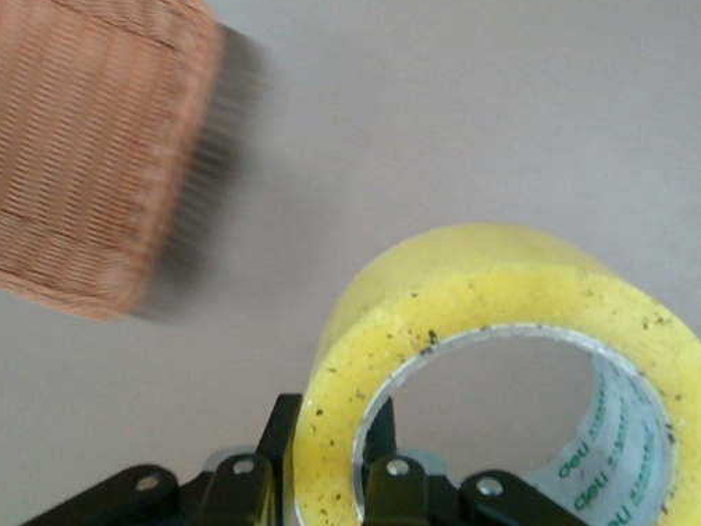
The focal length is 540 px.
In camera coordinates, the brown basket @ (43, 112) has a depth of 16.9 in.
The distance between the camera and the point at (266, 358) comes out to 18.5 in.
In camera coordinates, the point at (609, 514) has a depth of 5.9 in.
Measured from the camera, the closer of the tape @ (502, 285) and the point at (550, 123) is the tape @ (502, 285).
